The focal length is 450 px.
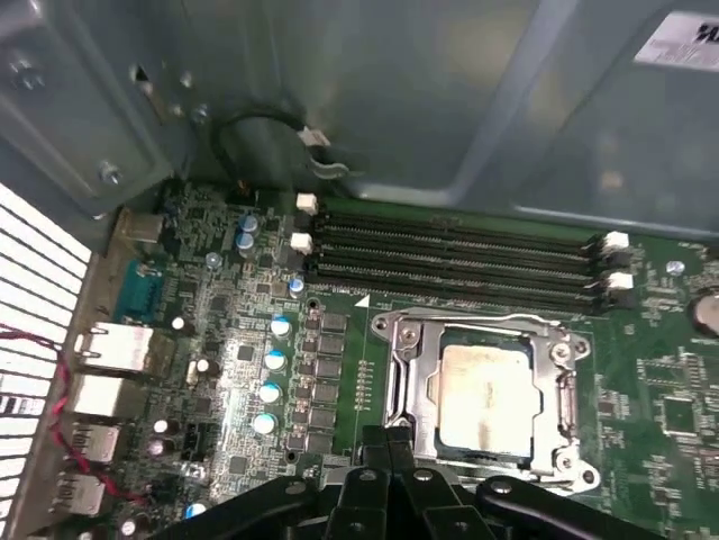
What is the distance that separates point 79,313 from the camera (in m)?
0.165

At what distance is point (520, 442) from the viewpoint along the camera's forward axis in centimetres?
18.4

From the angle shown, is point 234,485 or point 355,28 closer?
point 355,28

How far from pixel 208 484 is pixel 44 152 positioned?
13.4cm

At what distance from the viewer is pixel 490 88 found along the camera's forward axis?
0.498ft

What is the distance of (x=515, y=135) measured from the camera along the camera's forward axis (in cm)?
17.1

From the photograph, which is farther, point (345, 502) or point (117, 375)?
point (117, 375)

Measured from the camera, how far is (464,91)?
0.155m

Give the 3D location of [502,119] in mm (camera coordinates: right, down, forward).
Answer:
(54, -57, 164)

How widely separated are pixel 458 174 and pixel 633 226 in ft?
0.322

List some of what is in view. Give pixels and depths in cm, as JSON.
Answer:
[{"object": "cpu cover", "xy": [562, 381], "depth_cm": 19.6}, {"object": "green motherboard", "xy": [663, 371], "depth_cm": 20.6}]

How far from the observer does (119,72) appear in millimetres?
128

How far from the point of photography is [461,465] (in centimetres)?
18.2

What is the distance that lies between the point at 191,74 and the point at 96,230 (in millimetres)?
69

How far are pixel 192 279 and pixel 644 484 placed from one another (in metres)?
0.219

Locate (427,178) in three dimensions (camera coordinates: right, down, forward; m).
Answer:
(0.034, -0.046, 0.212)

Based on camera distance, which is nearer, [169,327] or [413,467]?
[413,467]

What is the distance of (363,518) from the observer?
0.089m
